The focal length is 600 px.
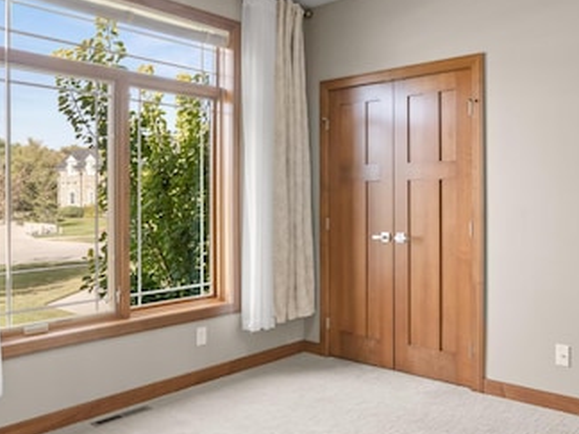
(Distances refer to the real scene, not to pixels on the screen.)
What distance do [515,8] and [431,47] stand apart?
24.0 inches

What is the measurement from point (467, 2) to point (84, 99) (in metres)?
2.39

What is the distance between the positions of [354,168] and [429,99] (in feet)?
2.59

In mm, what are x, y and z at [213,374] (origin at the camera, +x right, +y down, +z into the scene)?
(-489, 1051, 4092)

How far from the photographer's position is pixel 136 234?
383 centimetres

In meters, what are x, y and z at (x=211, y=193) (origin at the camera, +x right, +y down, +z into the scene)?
(-0.52, -0.16, 4.26)

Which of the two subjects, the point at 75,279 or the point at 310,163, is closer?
the point at 75,279

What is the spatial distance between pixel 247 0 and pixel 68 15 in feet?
4.04

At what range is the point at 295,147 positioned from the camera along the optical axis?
4.47m

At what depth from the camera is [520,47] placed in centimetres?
342

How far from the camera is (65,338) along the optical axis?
11.0ft

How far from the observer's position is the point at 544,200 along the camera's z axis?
331cm

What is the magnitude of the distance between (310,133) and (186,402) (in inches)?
85.3

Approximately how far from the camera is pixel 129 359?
367 centimetres

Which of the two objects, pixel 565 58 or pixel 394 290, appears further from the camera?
pixel 394 290

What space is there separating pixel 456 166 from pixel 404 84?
0.72 metres

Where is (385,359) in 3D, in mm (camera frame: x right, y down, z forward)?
(694, 1022, 4220)

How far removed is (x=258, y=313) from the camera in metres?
4.18

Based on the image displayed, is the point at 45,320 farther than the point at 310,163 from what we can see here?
No

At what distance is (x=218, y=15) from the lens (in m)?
4.12

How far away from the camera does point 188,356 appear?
3.97m
